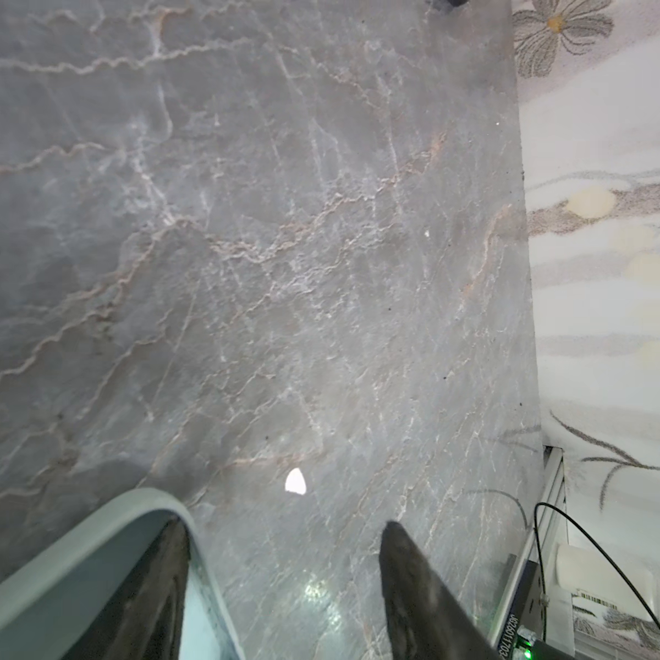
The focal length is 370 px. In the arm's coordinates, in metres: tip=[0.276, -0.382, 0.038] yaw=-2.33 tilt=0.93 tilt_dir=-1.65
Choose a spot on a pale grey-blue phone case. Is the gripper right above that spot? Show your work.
Pale grey-blue phone case: at (65, 571)
Where the gripper would land: (214, 506)
Offset right in the image ≈ -0.042 m
Offset up in the image ≈ -0.001 m
Image right, in the arm's axes = (cos(yaw), sin(yaw)) = (cos(-2.33), sin(-2.33)) = (-0.688, -0.725)
Image up, in the arm's axes = (-sin(yaw), cos(yaw)) = (0.725, -0.688)
Move = offset right × image right + offset up × image up = -0.042 × (-0.688, -0.725) + (-0.001) × (0.725, -0.688) = (0.028, 0.031) m
Target = tip + move = (0.276, -0.382) + (0.028, 0.031) = (0.304, -0.351) m
Distance to move = √(0.028² + 0.031²) = 0.042 m
Lined up (within 0.02 m)? 0.042 ≥ 0.02, so no
